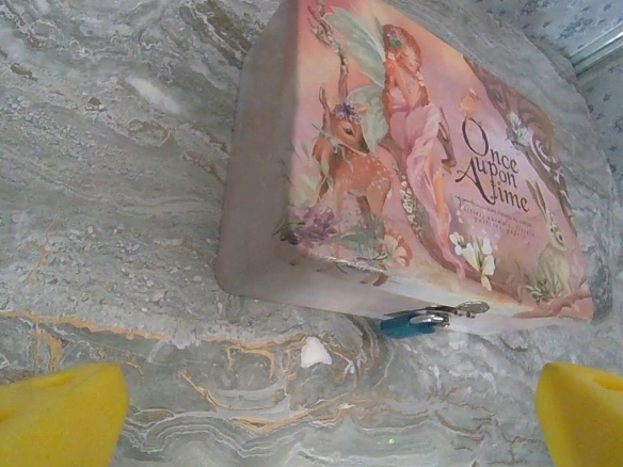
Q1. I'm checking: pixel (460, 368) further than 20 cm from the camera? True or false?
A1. True

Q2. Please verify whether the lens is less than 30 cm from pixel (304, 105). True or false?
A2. True

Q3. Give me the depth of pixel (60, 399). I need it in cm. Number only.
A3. 7.4

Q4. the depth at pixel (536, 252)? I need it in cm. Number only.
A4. 26.3

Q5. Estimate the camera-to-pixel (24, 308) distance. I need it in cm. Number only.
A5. 18.1

